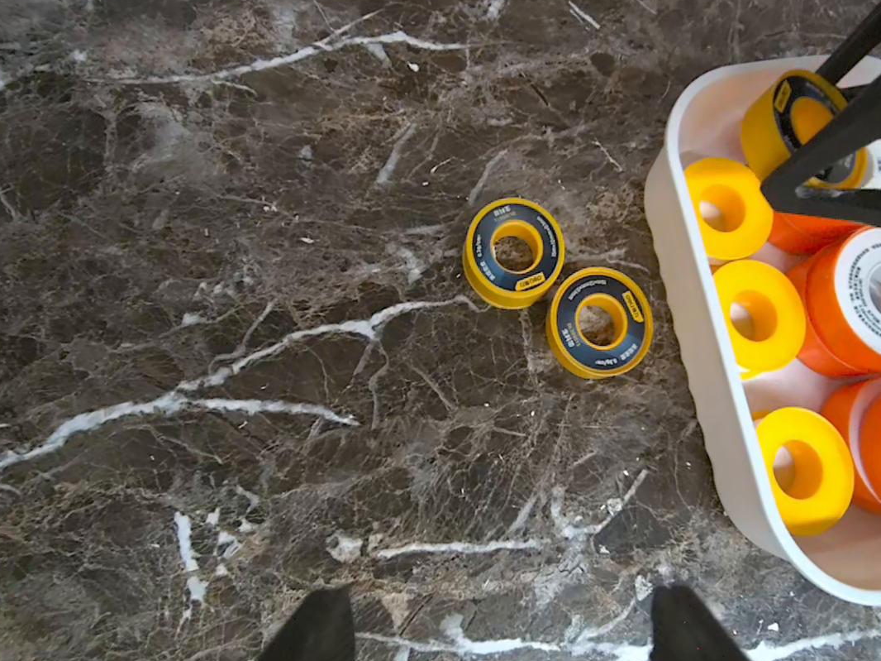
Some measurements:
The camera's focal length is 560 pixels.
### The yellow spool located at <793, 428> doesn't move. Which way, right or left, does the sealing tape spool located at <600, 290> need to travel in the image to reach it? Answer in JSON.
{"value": "right"}

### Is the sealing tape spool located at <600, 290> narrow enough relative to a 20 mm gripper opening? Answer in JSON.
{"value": false}

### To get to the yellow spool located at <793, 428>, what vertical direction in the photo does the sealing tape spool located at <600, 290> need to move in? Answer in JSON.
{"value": "down"}

